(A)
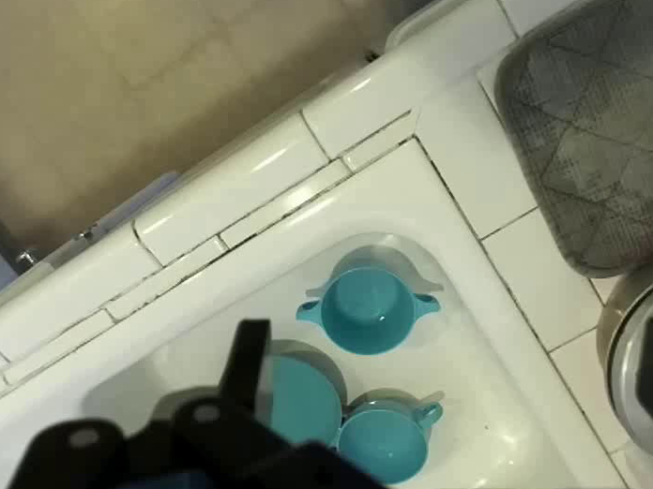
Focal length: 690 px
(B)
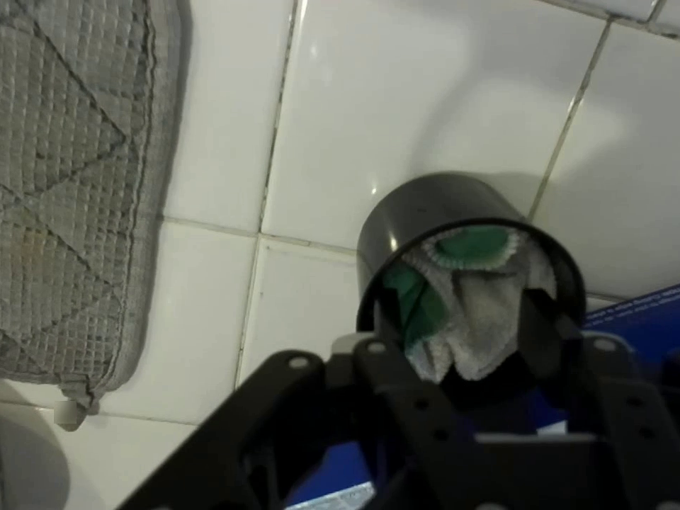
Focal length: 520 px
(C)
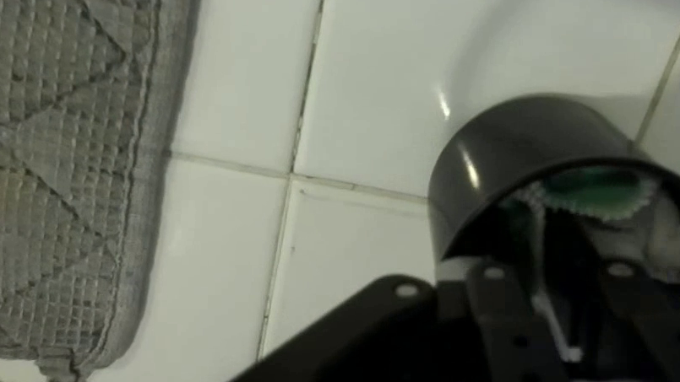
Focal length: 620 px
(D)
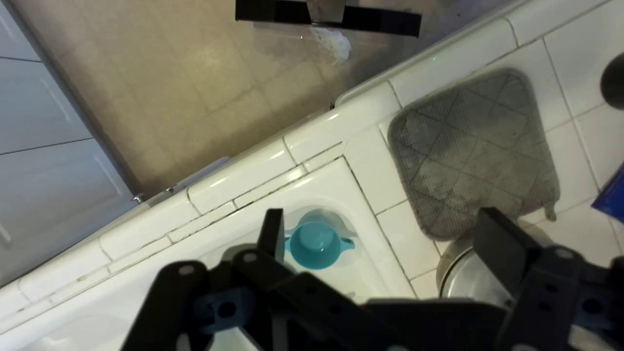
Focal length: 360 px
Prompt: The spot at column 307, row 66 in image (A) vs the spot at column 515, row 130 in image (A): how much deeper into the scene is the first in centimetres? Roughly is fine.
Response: roughly 96 cm

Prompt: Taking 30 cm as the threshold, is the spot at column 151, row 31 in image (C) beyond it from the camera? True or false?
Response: false

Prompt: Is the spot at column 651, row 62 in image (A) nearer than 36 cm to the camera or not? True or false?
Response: false

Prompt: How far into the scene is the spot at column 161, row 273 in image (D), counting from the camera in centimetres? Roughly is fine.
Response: roughly 11 cm

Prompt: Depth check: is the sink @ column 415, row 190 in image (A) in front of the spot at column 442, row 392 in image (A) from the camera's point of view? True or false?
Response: true

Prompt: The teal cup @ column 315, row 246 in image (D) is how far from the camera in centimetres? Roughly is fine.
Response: roughly 66 cm

